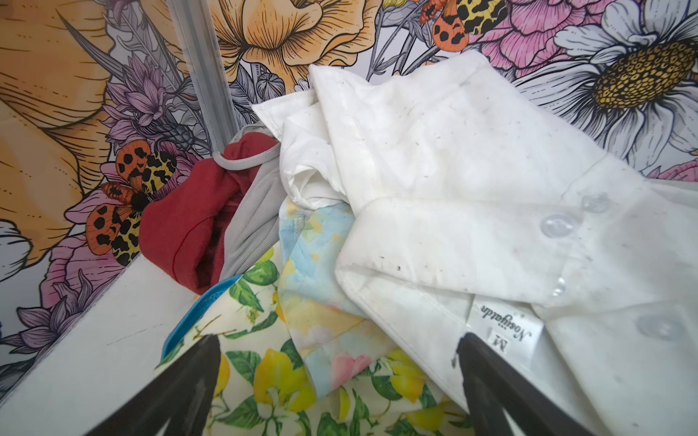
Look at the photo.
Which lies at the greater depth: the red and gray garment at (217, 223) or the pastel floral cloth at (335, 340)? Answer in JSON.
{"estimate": "red and gray garment"}
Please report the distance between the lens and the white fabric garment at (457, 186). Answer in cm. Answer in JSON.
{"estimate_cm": 15.7}
